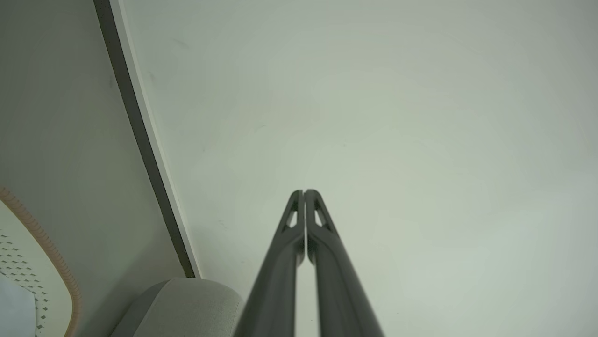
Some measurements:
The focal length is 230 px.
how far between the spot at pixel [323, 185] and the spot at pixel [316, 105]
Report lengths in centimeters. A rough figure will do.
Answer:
25 cm
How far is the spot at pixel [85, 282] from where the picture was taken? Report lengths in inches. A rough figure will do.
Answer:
20 in
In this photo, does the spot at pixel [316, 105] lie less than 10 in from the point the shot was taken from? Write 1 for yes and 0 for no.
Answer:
0
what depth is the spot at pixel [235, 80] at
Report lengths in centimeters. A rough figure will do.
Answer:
58 cm
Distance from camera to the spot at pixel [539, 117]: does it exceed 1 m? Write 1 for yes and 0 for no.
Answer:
0
